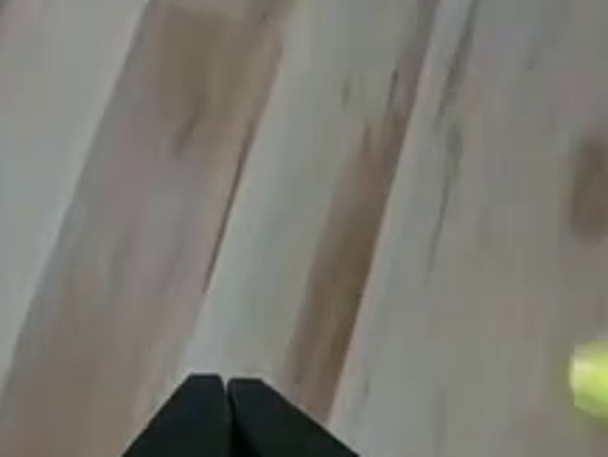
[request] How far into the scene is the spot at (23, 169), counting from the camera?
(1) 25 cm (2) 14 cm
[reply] (1) 25 cm
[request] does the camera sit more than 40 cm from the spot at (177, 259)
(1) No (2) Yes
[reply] (1) No
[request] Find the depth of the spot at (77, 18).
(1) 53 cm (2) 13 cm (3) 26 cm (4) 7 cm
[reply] (3) 26 cm
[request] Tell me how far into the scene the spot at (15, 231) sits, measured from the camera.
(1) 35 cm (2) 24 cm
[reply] (2) 24 cm
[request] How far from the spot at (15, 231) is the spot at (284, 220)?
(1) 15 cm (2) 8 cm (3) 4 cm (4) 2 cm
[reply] (2) 8 cm
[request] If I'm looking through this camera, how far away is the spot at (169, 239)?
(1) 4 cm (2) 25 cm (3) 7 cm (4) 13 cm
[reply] (2) 25 cm
